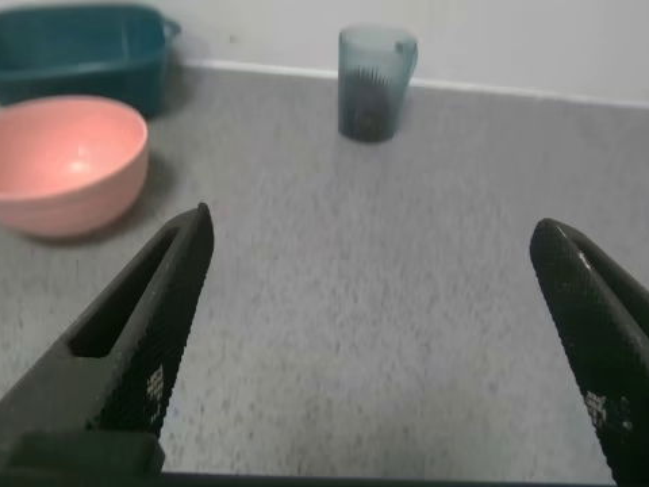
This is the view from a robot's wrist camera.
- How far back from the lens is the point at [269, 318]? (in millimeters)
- It's about 329 millimeters away.
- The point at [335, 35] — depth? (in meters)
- Around 0.613 meters.
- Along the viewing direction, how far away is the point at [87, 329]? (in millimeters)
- It's roughly 82 millimeters from the lens.
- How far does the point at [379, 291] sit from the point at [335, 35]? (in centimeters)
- ~42.0 centimeters
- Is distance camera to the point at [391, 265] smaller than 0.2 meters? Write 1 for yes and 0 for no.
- 0
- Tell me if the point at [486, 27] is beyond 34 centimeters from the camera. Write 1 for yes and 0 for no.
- 1
